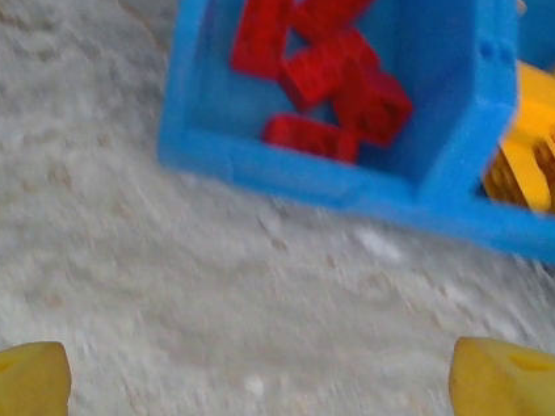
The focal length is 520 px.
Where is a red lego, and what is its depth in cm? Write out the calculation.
Pixel: (265, 17)
Edge pixels: (239, 24), (286, 34)
Apparent span = √((286 - 239)² + (34 - 24)²) = 48 px
Physical span ≈ 3.2 cm
Depth = focal length · physical span / apparent span = 520 · 3.2 / 48 = 34.7 cm
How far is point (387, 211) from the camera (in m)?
0.291
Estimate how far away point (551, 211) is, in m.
0.320
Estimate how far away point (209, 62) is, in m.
0.347
